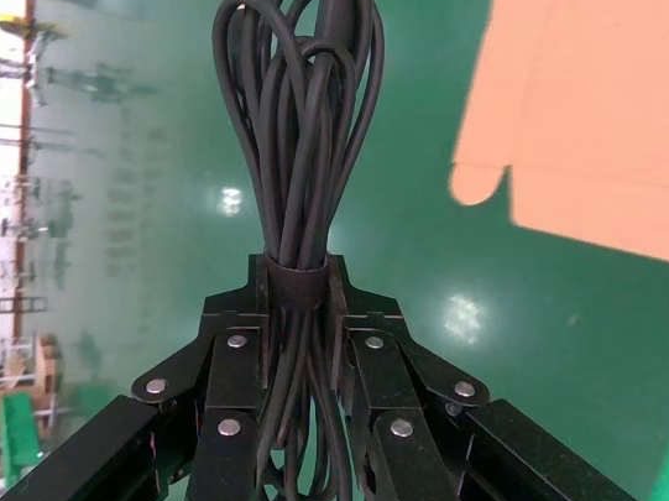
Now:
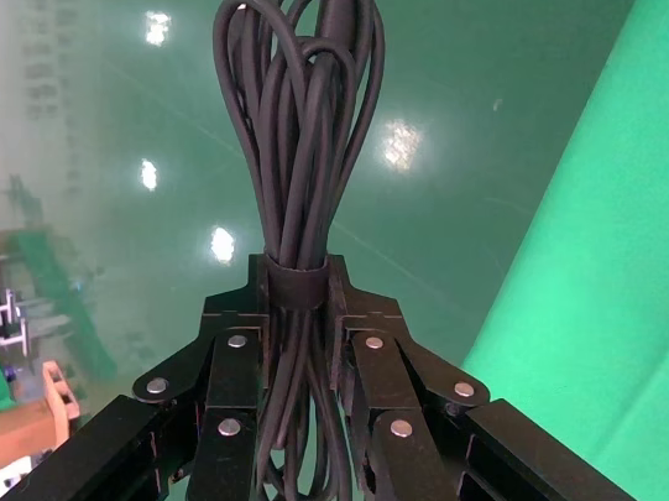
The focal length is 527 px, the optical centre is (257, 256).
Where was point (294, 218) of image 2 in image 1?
on the gripper
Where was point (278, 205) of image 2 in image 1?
on the gripper
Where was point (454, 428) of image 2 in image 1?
on the gripper
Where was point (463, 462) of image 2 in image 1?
on the gripper
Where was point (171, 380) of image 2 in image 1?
on the gripper
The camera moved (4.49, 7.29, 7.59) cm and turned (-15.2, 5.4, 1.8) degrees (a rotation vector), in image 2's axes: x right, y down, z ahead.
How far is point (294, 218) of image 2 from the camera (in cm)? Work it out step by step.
In image 1: it moves with the camera, so can't triangulate
Depth ≈ 13.7 cm
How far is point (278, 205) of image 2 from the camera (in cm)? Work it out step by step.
In image 1: it moves with the camera, so can't triangulate
Depth ≈ 14.0 cm
